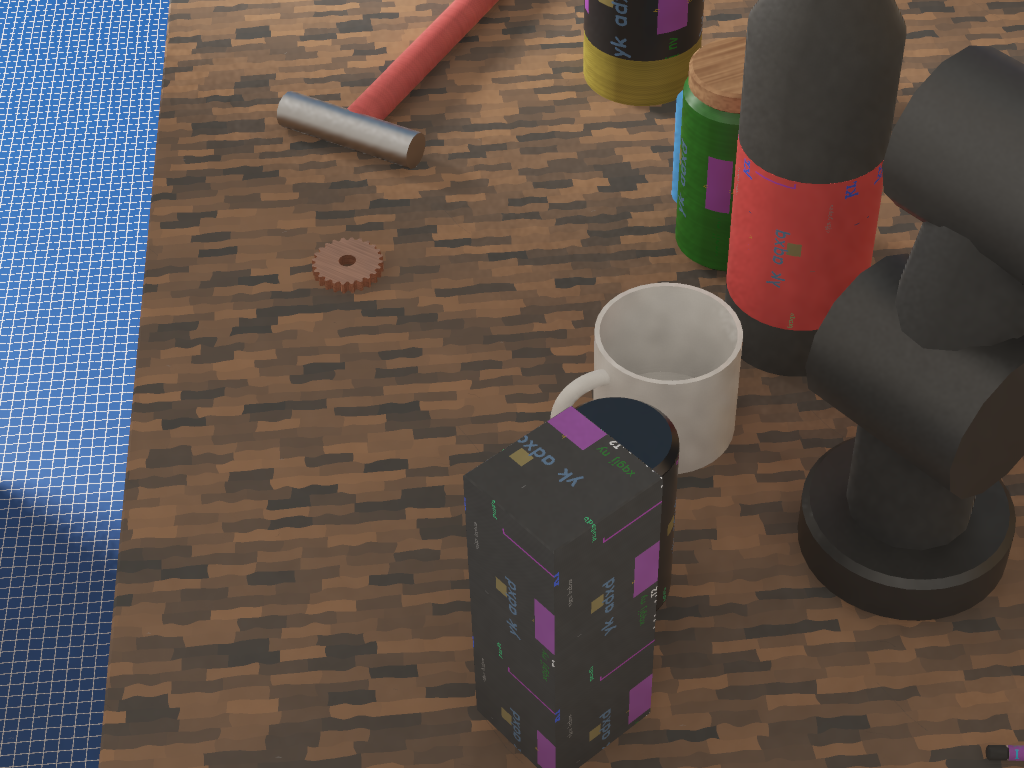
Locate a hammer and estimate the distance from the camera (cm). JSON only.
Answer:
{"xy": [384, 95], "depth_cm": 134.2}

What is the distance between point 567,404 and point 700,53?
0.25 metres

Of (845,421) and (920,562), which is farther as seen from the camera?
(845,421)

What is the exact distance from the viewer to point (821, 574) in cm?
103.3

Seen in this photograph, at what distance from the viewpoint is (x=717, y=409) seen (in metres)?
1.08

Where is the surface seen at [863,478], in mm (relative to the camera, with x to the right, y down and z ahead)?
(192, 52, 1003)

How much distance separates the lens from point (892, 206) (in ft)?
4.19

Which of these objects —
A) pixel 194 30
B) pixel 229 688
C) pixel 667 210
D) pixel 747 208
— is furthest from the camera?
pixel 194 30

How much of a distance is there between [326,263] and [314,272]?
0.01m

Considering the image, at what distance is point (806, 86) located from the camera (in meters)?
1.01

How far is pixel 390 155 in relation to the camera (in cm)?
130.6

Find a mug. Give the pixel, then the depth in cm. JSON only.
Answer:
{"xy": [669, 351], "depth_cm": 114.7}

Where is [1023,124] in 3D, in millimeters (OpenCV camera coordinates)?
(240, -122, 863)

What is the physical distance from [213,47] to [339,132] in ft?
0.57

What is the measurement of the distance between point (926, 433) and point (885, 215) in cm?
37.7

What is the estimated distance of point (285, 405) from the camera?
1.15m

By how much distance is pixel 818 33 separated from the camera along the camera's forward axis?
99.1 cm

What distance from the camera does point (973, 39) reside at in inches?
55.71
